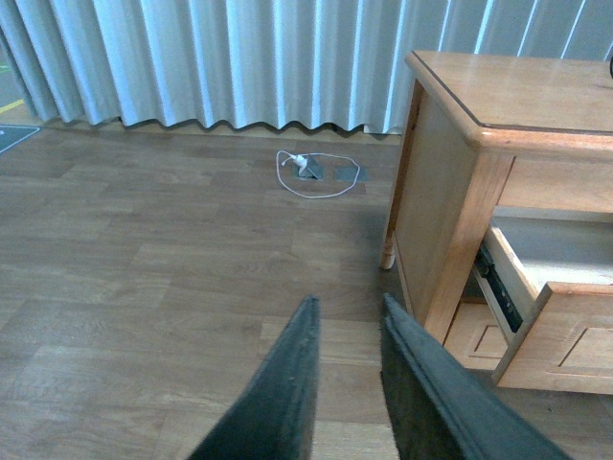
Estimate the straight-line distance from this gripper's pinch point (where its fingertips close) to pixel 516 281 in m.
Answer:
0.366

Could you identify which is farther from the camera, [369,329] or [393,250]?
[393,250]

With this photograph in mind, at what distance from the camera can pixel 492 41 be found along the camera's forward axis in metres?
1.422

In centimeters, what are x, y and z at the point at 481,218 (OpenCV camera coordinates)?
(20.4, -1.9, 44.3)

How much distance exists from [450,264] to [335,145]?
1279mm

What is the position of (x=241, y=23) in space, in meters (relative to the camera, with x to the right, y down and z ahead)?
(-0.251, -0.826, 1.479)

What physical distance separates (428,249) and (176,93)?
145.8 centimetres

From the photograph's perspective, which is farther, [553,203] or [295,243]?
[295,243]

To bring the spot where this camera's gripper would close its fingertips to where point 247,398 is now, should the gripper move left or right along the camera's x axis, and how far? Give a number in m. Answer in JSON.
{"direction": "left", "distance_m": 0.020}

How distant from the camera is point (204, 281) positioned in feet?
3.101

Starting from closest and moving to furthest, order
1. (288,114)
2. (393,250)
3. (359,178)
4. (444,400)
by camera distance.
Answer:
1. (444,400)
2. (393,250)
3. (359,178)
4. (288,114)

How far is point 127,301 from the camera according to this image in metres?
0.882

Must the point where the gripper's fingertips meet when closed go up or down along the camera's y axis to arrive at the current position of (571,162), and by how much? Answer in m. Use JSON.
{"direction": "up", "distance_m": 0.095}

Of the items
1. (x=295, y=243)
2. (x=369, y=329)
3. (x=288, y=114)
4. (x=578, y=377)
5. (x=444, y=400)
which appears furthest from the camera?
(x=288, y=114)

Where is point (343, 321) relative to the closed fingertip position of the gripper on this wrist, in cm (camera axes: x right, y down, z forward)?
(7.2, 17.3, 74.9)

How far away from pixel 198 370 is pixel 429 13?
143.8 centimetres

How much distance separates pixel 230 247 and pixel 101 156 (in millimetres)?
848

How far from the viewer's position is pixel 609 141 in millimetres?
373

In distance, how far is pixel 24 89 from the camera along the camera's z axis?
1.650 meters

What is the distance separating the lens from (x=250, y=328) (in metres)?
0.829

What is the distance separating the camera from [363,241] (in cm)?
110.3

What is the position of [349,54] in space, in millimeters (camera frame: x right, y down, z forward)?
(171, -723, 1517)

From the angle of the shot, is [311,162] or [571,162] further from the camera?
[311,162]

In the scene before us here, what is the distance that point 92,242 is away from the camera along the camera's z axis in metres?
1.057

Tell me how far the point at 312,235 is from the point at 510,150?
77.0 centimetres

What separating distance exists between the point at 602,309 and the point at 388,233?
0.613m

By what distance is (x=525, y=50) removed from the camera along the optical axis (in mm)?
1417
